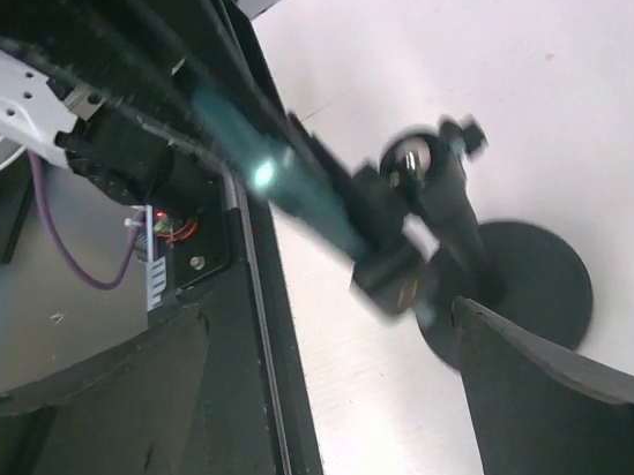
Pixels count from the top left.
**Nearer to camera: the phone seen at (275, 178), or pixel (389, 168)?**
the phone seen at (275, 178)

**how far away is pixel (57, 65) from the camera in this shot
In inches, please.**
about 5 inches

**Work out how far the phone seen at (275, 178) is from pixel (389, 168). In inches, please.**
about 3 inches

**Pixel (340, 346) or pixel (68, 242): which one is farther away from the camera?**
pixel (68, 242)

